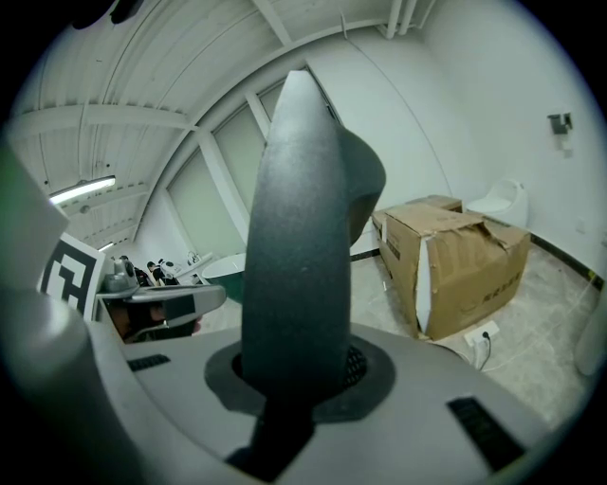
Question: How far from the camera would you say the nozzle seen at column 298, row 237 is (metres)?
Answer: I'd say 0.050 m.

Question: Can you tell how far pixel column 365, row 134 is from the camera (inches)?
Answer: 46.0 in from the camera.

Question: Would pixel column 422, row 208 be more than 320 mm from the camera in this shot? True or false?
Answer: True

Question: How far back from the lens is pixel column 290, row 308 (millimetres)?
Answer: Approximately 47 mm.

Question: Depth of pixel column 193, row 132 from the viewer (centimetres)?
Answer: Looks like 154.4 cm.

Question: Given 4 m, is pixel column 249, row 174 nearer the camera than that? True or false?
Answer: True

